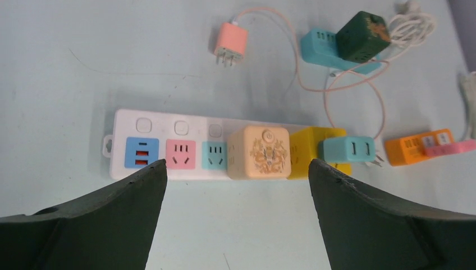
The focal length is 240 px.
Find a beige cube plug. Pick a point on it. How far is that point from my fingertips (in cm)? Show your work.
Where the fingertips would meet: at (237, 166), depth ≈ 14.9 cm
Beige cube plug: at (258, 143), depth ≈ 25.4 cm
Ahead = object depth - fingertip depth = 25.4 - 14.9 = 10.5 cm
Right of the fingertips ≈ 2.1 cm
Down from the fingertips ≈ -1.0 cm
Distance = √(ahead² + right² + down²) = √(10.5² + 2.1² + (-1.0)²) = 10.8 cm
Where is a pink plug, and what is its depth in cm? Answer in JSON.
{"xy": [463, 146], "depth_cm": 39.1}
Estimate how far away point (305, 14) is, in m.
0.452
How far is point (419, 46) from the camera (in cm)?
57.3
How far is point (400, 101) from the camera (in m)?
0.500
